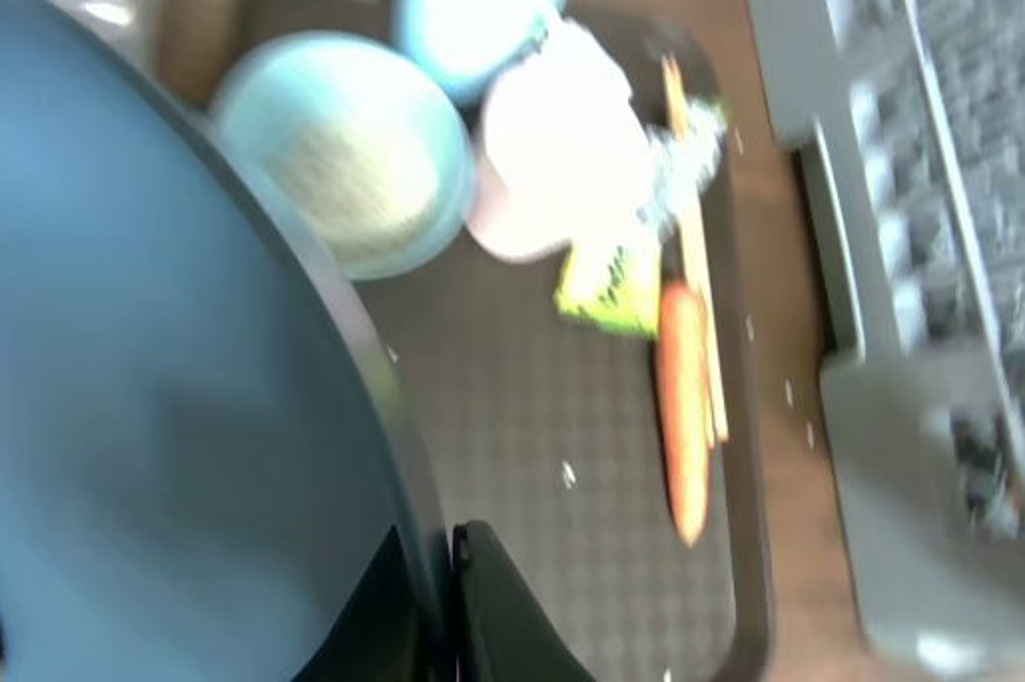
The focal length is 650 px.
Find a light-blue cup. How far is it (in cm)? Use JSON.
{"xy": [473, 10], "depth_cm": 29.4}
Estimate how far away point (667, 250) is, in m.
0.384
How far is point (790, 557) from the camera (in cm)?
36.9
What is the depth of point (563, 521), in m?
0.336
